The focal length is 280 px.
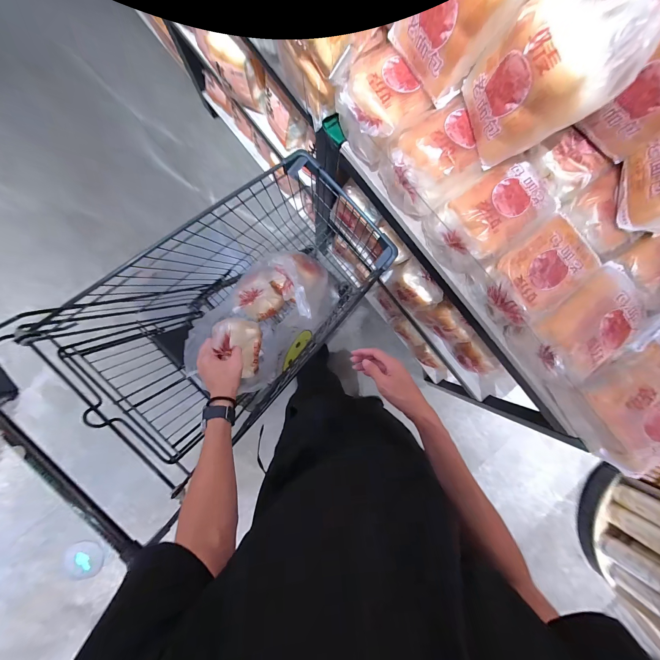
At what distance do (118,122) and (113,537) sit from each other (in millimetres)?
1858

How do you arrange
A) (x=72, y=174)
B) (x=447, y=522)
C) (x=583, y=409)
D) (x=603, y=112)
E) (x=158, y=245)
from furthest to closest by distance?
(x=72, y=174) > (x=158, y=245) > (x=583, y=409) > (x=603, y=112) > (x=447, y=522)

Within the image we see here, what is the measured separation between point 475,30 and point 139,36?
5.764ft

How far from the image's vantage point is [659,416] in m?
0.48

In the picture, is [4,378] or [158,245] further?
[4,378]

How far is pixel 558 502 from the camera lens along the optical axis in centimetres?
150.0

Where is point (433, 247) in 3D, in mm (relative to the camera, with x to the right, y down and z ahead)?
(216, -172, 582)

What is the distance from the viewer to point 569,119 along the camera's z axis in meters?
0.38

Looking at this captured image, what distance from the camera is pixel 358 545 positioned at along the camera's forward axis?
15.90 inches

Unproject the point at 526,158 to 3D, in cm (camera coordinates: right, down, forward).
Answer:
(36.5, -31.9, 51.8)

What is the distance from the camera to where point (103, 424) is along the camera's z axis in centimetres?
52.2

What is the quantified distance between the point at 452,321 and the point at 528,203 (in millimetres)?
337

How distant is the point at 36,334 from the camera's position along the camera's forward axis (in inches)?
21.54

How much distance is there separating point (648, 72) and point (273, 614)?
85.4cm

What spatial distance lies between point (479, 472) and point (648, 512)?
0.68 m

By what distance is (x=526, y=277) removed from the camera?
0.50 metres

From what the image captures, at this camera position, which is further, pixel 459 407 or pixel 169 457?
pixel 459 407

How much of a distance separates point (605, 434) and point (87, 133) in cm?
235.2

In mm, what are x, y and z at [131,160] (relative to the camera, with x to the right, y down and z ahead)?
(-1050, -901, 1476)

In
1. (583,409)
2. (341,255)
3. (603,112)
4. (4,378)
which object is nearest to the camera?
(603,112)

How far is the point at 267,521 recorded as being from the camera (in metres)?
0.38

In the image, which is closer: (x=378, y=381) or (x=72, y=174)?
(x=378, y=381)

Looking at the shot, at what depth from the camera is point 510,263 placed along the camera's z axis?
50.4 cm
